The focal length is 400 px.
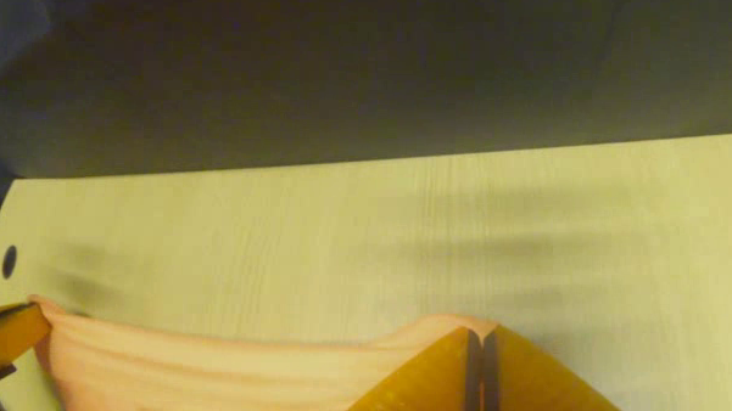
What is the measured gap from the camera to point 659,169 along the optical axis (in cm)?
21.0

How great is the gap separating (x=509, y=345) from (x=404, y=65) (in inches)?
6.39

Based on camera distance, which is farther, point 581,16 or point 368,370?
point 368,370

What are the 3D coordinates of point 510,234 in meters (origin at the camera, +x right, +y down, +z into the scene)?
(0.085, 0.021, 0.220)

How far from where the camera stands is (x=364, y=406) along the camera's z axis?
0.321ft

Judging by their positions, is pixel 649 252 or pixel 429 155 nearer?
pixel 649 252

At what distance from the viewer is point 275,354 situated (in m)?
0.209

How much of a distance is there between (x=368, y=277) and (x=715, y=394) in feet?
0.696

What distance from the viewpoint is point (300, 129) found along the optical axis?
263 millimetres

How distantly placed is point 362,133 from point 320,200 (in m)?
0.061

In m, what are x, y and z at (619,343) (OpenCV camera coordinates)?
(0.122, 0.087, 0.159)

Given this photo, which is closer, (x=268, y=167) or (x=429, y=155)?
(x=429, y=155)

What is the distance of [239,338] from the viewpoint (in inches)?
8.89

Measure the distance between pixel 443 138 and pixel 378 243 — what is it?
0.090m

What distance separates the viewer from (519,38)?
16.5cm

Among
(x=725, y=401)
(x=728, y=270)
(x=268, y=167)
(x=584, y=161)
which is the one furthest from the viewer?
(x=268, y=167)

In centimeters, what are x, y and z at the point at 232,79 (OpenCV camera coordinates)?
(-8.9, -8.4, 22.4)

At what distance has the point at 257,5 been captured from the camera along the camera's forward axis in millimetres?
169

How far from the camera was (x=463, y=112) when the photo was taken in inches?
8.86

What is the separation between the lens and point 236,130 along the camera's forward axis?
27.4 centimetres

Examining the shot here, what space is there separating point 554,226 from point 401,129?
0.120 metres

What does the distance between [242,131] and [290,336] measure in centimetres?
16.1

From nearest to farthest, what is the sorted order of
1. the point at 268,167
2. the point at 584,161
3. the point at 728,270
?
1. the point at 728,270
2. the point at 584,161
3. the point at 268,167
